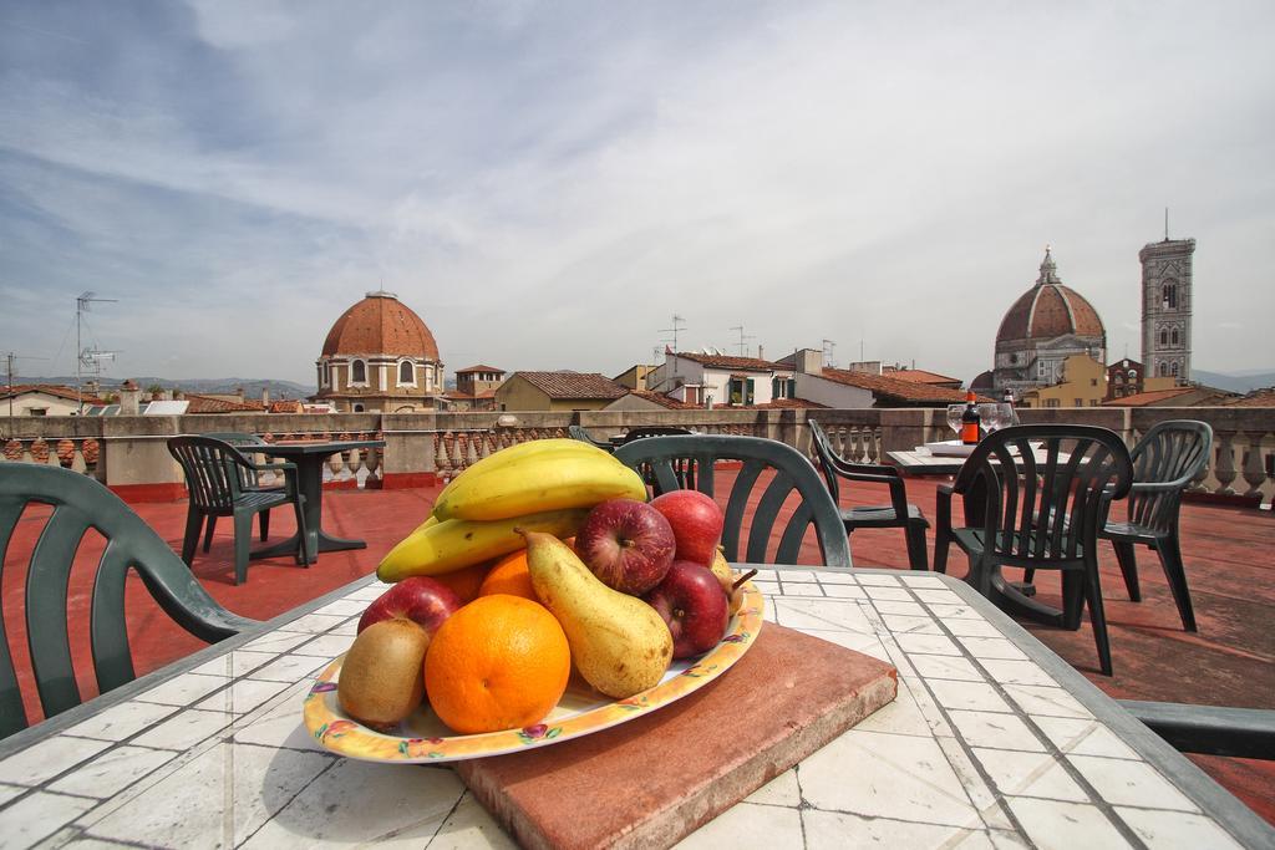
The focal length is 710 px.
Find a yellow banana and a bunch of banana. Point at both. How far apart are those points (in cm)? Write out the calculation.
Yellow banana: pixel (468, 541), depth ≈ 47.3 cm
Bunch of banana: pixel (512, 503), depth ≈ 46.3 cm
Offset across the image ≈ 4.0 cm
Depth offset = 47.3 − 46.3 = 1.0 cm
Distance = √(offset across the image² + depth offset²) = √(4.0² + 1.0²) = 4.1 cm
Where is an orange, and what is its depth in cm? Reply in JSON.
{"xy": [496, 666], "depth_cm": 37.4}
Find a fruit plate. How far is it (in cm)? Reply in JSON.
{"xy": [549, 731], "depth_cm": 37.4}
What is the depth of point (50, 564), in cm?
66.2
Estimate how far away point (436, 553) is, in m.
0.471
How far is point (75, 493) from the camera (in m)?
0.688
